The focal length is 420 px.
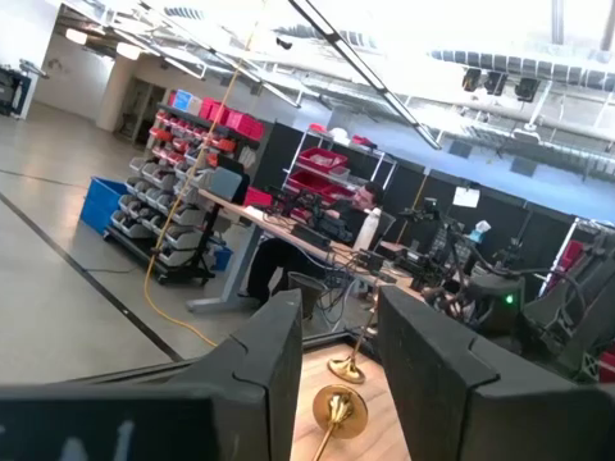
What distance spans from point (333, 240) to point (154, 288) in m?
1.357

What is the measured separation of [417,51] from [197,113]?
2384 millimetres

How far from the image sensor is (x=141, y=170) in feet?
11.281

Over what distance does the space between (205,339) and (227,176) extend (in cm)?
109.4

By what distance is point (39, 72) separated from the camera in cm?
527.0

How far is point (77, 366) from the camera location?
1.831 metres

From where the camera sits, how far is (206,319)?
2836mm

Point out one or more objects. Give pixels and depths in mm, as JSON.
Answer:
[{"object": "gold holder", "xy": [337, 412], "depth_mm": 487}]

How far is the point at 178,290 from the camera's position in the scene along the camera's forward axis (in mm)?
3128

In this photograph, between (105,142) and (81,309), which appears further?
(105,142)

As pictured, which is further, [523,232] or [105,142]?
[105,142]

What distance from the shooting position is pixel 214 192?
2.877 meters

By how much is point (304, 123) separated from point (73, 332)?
4.300 meters

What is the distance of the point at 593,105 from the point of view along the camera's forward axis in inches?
150.21

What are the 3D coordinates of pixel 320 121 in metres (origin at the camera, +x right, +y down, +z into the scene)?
(0.181, -1.502, 5.704)

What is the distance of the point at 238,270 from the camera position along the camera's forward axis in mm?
3174

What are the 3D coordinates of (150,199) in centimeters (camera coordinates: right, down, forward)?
(-125.5, -25.1, 330.0)

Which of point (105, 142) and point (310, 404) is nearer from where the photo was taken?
point (310, 404)
